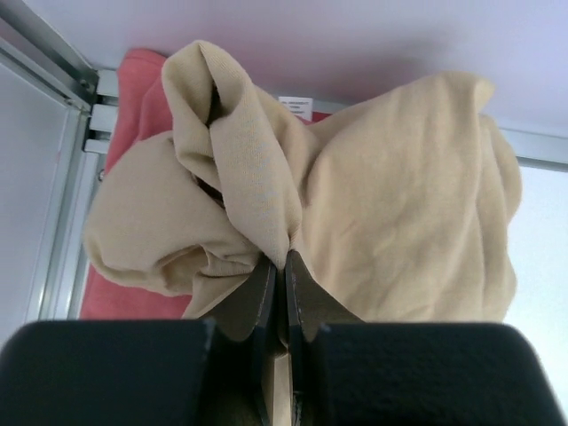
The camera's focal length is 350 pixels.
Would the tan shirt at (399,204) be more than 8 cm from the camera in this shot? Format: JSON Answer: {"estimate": true}
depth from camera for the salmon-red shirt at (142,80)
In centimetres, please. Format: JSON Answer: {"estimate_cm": 24.3}
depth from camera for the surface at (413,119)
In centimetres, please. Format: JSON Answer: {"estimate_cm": 17.5}
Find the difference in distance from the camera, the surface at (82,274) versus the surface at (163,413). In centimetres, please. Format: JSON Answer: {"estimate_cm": 24.3}
